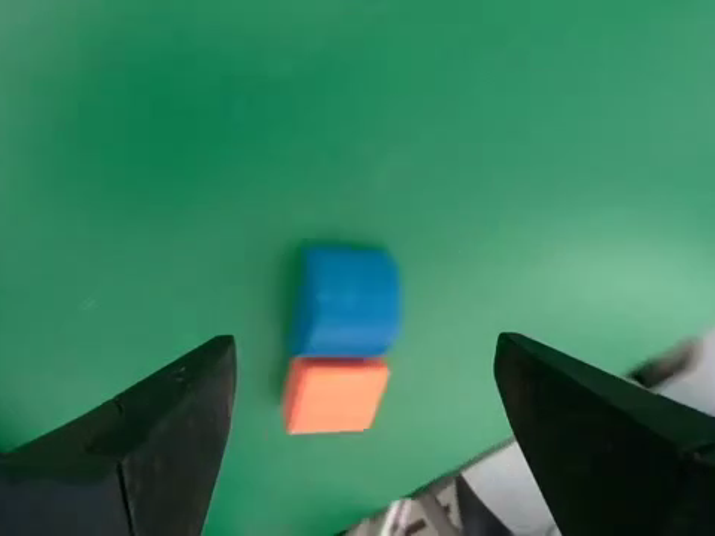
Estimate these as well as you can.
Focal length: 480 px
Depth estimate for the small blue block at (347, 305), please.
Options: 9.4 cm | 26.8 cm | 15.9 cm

15.9 cm

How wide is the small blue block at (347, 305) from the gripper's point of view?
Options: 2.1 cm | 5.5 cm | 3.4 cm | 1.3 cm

3.4 cm

